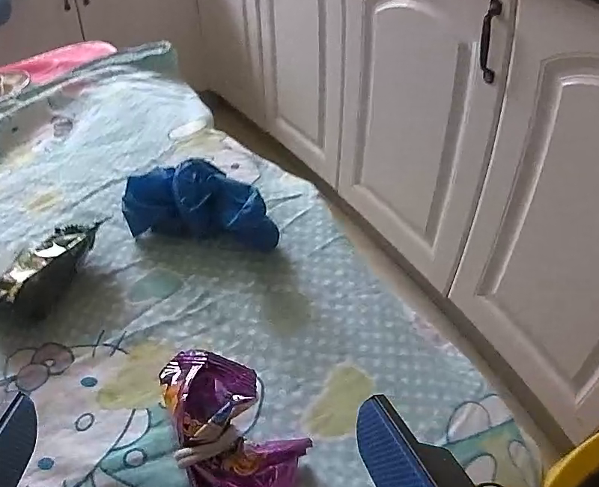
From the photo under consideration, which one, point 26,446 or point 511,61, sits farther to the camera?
point 511,61

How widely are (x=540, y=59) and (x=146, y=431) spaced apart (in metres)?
0.62

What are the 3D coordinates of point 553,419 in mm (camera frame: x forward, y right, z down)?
(684, 469, 288)

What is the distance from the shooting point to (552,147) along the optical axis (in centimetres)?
56.0

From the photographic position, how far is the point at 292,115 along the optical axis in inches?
47.83

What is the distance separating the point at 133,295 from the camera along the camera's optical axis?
21.8cm

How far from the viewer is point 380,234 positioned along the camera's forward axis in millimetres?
1080

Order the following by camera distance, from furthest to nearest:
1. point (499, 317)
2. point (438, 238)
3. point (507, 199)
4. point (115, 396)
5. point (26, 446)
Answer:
1. point (438, 238)
2. point (499, 317)
3. point (507, 199)
4. point (115, 396)
5. point (26, 446)

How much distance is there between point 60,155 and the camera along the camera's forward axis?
32.5 centimetres

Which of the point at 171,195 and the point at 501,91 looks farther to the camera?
the point at 501,91

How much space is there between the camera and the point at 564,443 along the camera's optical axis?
0.65m

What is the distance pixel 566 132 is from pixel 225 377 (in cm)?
57.7

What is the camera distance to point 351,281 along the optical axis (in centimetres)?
23.1

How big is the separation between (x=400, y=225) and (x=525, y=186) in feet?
1.15

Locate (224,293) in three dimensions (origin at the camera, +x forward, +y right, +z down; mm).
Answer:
(222, -36, 24)

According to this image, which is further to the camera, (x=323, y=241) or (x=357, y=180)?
(x=357, y=180)

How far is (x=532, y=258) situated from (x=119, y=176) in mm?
605

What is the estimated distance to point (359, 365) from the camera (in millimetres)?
194

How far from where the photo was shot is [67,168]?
12.15 inches

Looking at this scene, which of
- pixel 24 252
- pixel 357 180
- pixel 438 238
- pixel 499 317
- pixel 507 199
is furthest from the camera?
pixel 357 180

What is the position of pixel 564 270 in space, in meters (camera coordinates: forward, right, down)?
(0.599, 0.397, 0.029)

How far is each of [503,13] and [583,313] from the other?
0.43m

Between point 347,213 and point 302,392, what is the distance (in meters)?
1.01
